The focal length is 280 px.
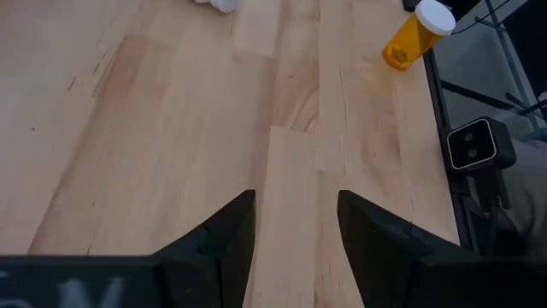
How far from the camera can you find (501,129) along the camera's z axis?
260 mm

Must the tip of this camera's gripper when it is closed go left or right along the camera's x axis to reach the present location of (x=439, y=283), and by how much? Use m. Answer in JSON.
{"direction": "right", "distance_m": 0.021}

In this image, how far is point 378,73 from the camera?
32.5 centimetres

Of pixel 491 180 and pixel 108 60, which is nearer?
pixel 108 60

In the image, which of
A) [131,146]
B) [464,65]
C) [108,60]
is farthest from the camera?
[464,65]

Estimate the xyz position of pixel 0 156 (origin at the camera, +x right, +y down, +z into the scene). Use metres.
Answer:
(-0.177, 0.001, 0.176)

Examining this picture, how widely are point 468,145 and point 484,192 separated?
0.047 metres

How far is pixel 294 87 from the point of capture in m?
0.276

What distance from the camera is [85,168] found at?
7.44 inches

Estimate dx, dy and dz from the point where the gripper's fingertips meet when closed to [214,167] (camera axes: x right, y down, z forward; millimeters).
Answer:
(-58, -10, 109)

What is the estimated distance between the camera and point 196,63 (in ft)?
0.822

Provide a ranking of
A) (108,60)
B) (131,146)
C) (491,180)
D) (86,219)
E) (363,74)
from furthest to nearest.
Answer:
(363,74), (491,180), (108,60), (131,146), (86,219)

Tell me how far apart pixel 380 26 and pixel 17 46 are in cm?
38.0

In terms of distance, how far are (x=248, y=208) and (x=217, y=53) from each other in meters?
0.215

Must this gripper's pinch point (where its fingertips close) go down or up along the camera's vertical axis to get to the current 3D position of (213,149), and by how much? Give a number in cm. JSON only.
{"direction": "up", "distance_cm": 2.5}

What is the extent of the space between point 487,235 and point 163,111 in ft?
1.024

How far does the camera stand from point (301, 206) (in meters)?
0.228

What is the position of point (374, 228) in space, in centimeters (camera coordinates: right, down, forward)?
(2.7, 2.0, 7.6)

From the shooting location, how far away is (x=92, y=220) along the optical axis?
0.178m

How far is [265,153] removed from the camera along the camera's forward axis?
23.7 cm

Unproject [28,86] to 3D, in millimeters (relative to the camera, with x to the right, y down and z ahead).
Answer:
(-179, -50, 198)

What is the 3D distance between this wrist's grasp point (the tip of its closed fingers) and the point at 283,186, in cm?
12.1

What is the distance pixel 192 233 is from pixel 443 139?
1.037 ft

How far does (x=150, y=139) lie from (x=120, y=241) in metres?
0.076

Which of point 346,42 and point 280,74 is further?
point 346,42

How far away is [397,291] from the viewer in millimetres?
66

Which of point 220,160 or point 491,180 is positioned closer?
point 220,160
